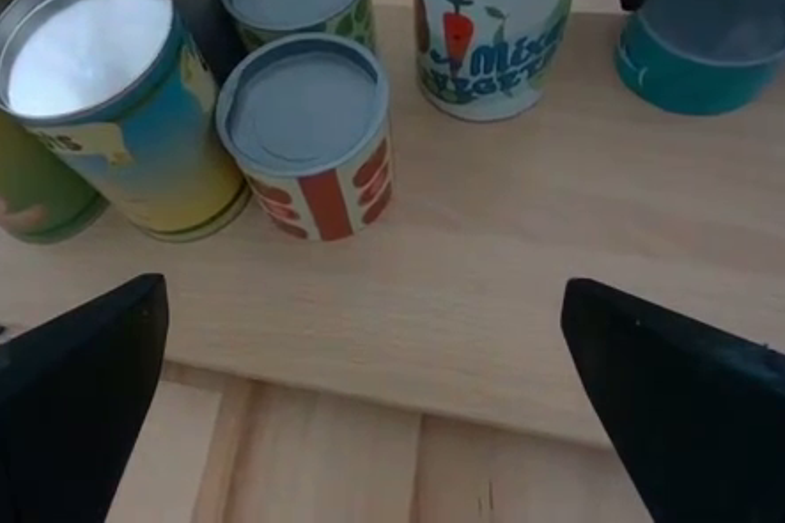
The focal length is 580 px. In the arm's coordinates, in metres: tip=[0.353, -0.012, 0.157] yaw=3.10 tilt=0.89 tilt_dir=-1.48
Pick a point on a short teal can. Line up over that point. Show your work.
Short teal can: at (713, 29)
Going straight down, the gripper lands at: (409, 442)
Gap right in the picture: about 0.135 m
Gap up in the picture: about 0.142 m
Picture right, in the arm's axes = (cos(yaw), sin(yaw)) = (cos(3.10), sin(3.10)) = (-0.999, 0.042)
Picture up, in the arm's axes = (-sin(yaw), cos(yaw)) = (-0.042, -0.999)
Move = gap right * picture right + gap up * picture up = 0.135 * (-0.999, 0.042) + 0.142 * (-0.042, -0.999) = (-0.141, -0.136) m
Goal = tip + move = (0.353, -0.012) + (-0.141, -0.136) = (0.212, -0.148) m
Length of the move = sqrt((-0.141)^2 + (-0.136)^2) = 0.196 m
Lined up already (within 0.02 m)? 0.196 >= 0.02, so no
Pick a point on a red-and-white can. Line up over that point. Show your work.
Red-and-white can: at (303, 137)
Going straight down, the gripper lands at: (409, 442)
Gap right in the picture: about -0.029 m
Gap up in the picture: about 0.090 m
Picture right, in the arm's axes = (cos(yaw), sin(yaw)) = (cos(3.10), sin(3.10)) = (-0.999, 0.042)
Picture up, in the arm's axes = (-sin(yaw), cos(yaw)) = (-0.042, -0.999)
Move = gap right * picture right + gap up * picture up = -0.029 * (-0.999, 0.042) + 0.090 * (-0.042, -0.999) = (0.025, -0.091) m
Goal = tip + move = (0.353, -0.012) + (0.025, -0.091) = (0.378, -0.103) m
Length of the move = sqrt(0.025^2 + (-0.091)^2) = 0.094 m
Lined up already (within 0.02 m)? 0.094 >= 0.02, so no
